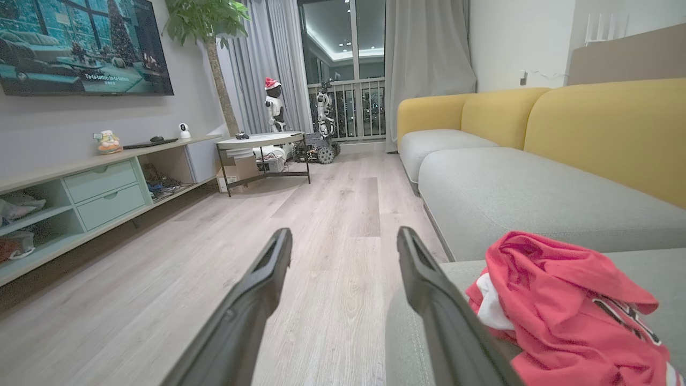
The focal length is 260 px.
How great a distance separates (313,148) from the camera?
3.368 meters

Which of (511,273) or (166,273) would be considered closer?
(511,273)

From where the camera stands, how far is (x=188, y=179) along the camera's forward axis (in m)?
2.103

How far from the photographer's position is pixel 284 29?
10.958 feet

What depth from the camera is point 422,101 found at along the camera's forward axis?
269.7cm

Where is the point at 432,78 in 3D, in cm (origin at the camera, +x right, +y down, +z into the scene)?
(107.7, -136.7, 317.6)

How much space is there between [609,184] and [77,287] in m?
2.170

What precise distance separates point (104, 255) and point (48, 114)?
86.1cm

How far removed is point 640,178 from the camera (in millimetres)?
836

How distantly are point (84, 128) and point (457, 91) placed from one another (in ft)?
11.024

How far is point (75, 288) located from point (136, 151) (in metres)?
0.848

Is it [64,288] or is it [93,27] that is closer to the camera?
[64,288]

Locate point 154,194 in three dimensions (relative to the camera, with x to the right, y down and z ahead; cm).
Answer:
(-131.4, 0.7, 185.4)

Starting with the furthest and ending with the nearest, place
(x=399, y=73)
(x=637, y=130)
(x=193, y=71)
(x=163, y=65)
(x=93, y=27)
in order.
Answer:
(x=399, y=73) > (x=193, y=71) > (x=163, y=65) > (x=93, y=27) > (x=637, y=130)

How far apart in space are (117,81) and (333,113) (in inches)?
90.36

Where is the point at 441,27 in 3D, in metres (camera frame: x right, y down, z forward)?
(1.157, -1.945, 3.096)

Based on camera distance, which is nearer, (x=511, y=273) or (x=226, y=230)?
(x=511, y=273)

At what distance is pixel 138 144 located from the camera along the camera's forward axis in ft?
6.370

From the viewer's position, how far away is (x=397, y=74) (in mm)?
3302

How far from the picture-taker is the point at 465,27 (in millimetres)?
3117

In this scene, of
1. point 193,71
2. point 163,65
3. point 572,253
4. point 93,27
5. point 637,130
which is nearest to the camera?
point 572,253

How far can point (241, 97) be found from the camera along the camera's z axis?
335.0 cm

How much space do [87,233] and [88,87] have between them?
0.920 m
